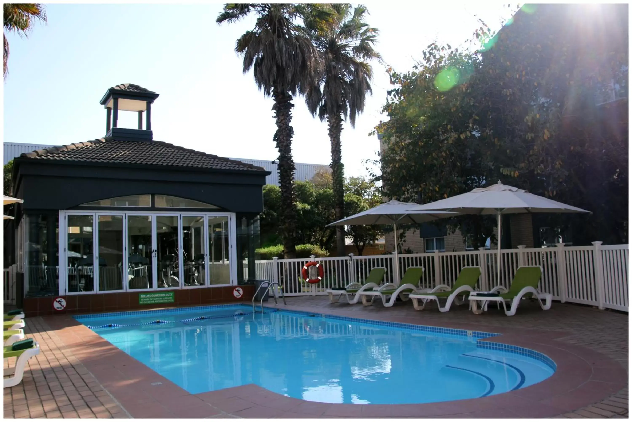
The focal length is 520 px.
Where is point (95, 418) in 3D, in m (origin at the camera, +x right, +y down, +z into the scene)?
(-1.80, 1.69, 4.27)

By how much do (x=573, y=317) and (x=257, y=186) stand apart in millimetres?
9749

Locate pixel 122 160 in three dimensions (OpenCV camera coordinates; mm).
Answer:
(-5267, -1369, 14258)

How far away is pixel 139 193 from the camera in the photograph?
47.6 ft

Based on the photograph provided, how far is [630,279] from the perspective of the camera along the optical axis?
3840 millimetres

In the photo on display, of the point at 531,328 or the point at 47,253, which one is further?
the point at 47,253

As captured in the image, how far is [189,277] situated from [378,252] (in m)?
21.1

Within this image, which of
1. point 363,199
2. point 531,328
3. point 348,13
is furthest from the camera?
point 363,199

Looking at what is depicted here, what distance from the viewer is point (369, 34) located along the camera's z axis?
21891 millimetres

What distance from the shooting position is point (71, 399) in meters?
4.96

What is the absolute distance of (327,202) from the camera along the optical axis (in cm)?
3045

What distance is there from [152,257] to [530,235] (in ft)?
45.2

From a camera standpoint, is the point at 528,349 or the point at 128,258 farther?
the point at 128,258

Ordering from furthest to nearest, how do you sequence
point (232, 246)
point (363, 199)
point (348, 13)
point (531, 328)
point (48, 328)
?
point (363, 199), point (348, 13), point (232, 246), point (48, 328), point (531, 328)

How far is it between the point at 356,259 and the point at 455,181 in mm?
4089

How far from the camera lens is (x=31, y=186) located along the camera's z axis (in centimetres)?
1310

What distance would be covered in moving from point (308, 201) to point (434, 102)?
17427 millimetres

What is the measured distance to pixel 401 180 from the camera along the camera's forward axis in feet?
49.9

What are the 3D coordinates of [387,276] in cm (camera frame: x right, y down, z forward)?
(216, 200, 1588)

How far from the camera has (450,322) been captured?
9.55 meters

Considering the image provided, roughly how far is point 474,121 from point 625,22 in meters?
3.66

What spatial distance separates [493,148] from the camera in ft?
42.8

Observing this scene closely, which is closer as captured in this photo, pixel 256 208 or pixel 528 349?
pixel 528 349
